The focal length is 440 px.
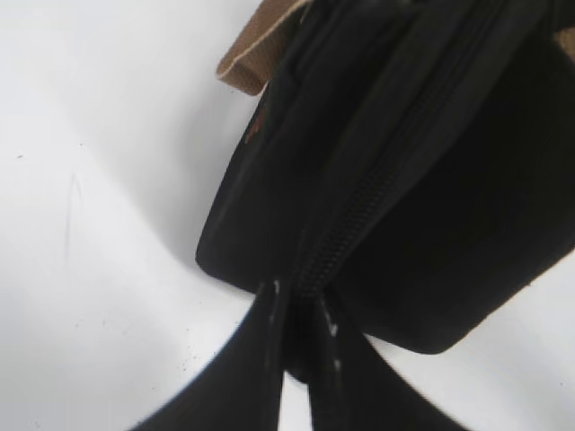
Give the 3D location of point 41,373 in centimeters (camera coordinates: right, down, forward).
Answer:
(-10.2, 7.0, 18.2)

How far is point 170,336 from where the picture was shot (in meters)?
0.200

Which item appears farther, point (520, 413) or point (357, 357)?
point (520, 413)

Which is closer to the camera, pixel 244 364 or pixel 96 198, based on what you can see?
pixel 244 364

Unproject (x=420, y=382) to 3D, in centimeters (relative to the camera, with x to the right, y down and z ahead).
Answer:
(6.7, 9.2, 22.8)

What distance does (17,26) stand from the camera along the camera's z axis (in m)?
0.225

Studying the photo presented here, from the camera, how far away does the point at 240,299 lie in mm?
215

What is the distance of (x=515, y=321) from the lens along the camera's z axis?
0.257 m

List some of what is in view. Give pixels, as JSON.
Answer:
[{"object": "zipper", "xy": [359, 202]}]

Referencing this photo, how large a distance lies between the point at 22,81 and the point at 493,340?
0.919 feet

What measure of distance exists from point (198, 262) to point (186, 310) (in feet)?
0.073

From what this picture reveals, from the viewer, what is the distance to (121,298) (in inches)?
7.84

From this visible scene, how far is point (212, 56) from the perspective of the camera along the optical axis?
25.9cm

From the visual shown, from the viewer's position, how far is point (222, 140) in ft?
0.797

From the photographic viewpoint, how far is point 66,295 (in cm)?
19.4

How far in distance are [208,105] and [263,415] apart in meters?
0.206

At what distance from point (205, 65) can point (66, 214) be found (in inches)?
4.43
